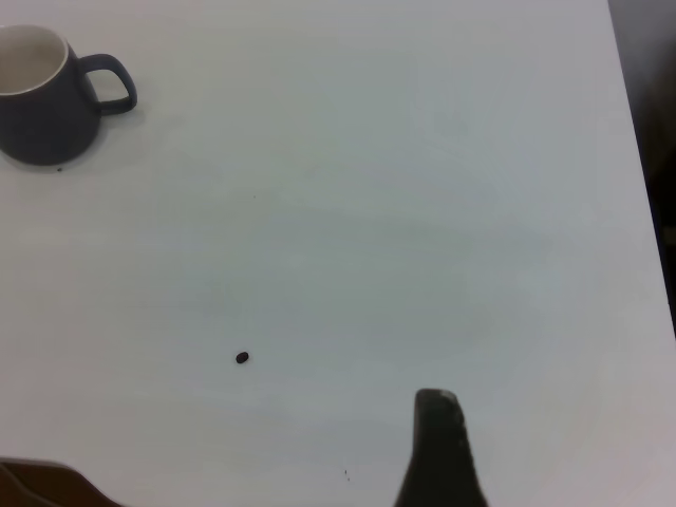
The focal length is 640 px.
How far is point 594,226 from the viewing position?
552 mm

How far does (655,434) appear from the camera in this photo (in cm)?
46.9

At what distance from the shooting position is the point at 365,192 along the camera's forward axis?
0.56 meters

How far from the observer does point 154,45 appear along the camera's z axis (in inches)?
24.88

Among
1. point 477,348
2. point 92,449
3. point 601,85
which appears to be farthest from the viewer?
point 601,85

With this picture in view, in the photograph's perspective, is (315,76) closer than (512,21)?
Yes

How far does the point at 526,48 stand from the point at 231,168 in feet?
1.06

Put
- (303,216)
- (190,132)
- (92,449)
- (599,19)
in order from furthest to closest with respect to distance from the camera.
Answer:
1. (599,19)
2. (190,132)
3. (303,216)
4. (92,449)

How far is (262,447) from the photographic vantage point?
454 millimetres

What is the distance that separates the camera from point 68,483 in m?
0.44

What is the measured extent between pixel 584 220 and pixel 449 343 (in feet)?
0.56

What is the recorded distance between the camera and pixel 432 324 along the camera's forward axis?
50.3 cm

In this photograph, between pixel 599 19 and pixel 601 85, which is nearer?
pixel 601 85

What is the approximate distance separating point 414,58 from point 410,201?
0.17m

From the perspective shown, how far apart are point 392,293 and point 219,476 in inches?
7.45

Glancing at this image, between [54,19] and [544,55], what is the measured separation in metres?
0.49

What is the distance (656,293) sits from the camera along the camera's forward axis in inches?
20.62

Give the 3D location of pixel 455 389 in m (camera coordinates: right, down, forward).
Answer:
(0.092, 0.097, 0.479)

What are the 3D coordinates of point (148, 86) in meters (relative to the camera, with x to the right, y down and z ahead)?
(-0.172, -0.163, 0.607)

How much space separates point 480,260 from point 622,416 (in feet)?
0.51

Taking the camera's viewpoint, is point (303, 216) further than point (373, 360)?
Yes

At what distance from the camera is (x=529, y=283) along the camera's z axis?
52.3 cm

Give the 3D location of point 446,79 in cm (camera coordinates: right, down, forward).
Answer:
(11.1, -17.4, 62.6)
